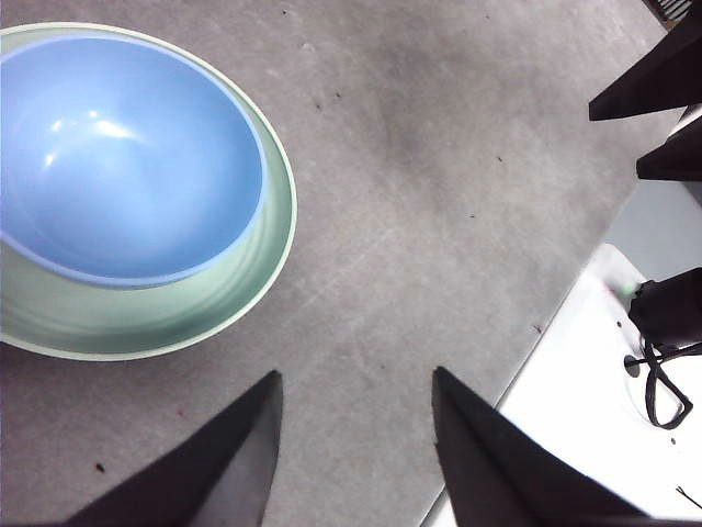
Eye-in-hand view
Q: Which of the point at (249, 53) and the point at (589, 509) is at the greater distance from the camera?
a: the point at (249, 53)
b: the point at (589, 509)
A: a
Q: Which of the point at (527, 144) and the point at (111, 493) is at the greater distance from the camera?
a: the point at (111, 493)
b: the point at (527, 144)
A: b
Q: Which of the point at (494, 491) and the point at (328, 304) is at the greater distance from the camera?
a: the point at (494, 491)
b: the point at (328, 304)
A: b
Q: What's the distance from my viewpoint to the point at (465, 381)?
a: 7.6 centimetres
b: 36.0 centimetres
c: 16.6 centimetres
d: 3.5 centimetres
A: b
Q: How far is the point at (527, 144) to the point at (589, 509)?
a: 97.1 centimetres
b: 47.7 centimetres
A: b
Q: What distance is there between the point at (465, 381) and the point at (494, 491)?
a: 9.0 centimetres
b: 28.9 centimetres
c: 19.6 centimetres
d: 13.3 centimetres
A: b
